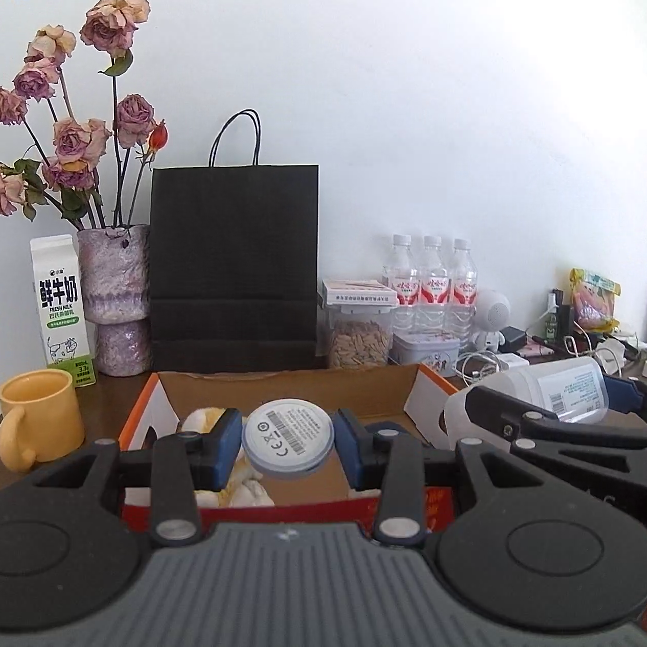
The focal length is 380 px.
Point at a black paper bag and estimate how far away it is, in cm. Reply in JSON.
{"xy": [233, 237], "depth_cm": 55.0}
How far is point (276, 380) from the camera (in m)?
0.44
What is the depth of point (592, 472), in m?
0.08
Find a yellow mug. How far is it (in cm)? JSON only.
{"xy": [40, 429], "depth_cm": 33.0}
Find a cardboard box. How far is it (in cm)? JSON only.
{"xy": [409, 396], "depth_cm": 47.4}
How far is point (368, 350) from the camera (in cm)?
59.4
